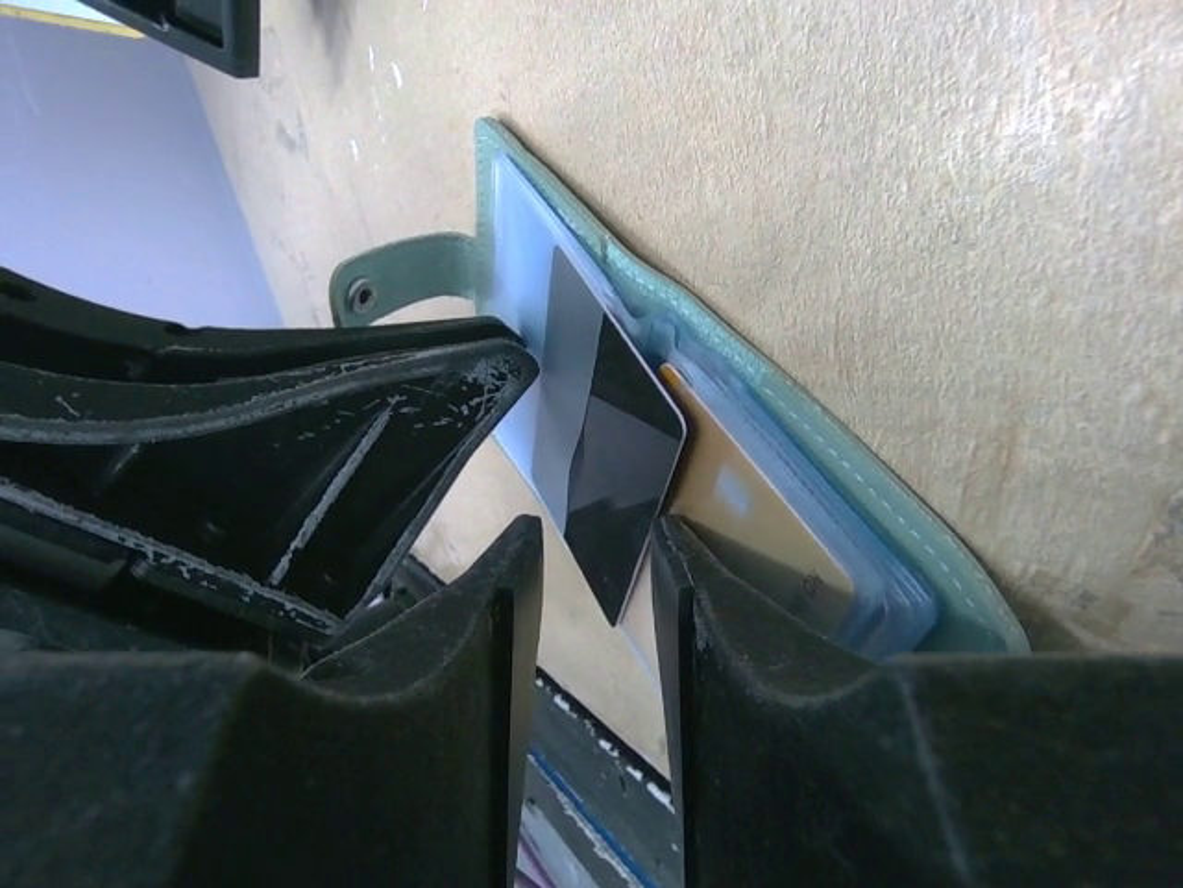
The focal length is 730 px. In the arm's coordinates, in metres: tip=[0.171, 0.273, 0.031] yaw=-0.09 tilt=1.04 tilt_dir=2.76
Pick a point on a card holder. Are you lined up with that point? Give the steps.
Card holder: at (389, 278)
Going straight down, the gripper lands at: (645, 510)
Gap right in the image ≈ -0.093 m
Gap up in the image ≈ 0.023 m
Image right, in the arm's axes = (cos(yaw), sin(yaw)) = (cos(-0.09), sin(-0.09)) = (0.996, -0.090)
Image up, in the arm's axes = (-sin(yaw), cos(yaw)) = (0.090, 0.996)
Move = gap right × image right + gap up × image up = -0.093 × (0.996, -0.090) + 0.023 × (0.090, 0.996) = (-0.091, 0.031) m
Goal = tip + move = (0.171, 0.273) + (-0.091, 0.031) = (0.080, 0.304) m
Distance to move = √((-0.091)² + 0.031²) = 0.096 m
Lined up (within 0.02 m)? 0.096 ≥ 0.02, so no
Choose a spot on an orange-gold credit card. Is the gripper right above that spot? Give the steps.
Orange-gold credit card: at (745, 522)
Going straight down, the gripper lands at: (645, 510)
Gap right in the image ≈ 0.028 m
Gap up in the image ≈ 0.019 m
Image right, in the arm's axes = (cos(yaw), sin(yaw)) = (cos(-0.09), sin(-0.09)) = (0.996, -0.090)
Image up, in the arm's axes = (-sin(yaw), cos(yaw)) = (0.090, 0.996)
Move = gap right × image right + gap up × image up = 0.028 × (0.996, -0.090) + 0.019 × (0.090, 0.996) = (0.030, 0.016) m
Goal = tip + move = (0.171, 0.273) + (0.030, 0.016) = (0.201, 0.289) m
Distance to move = √(0.030² + 0.016²) = 0.034 m
Lined up (within 0.02 m)? 0.034 ≥ 0.02, so no
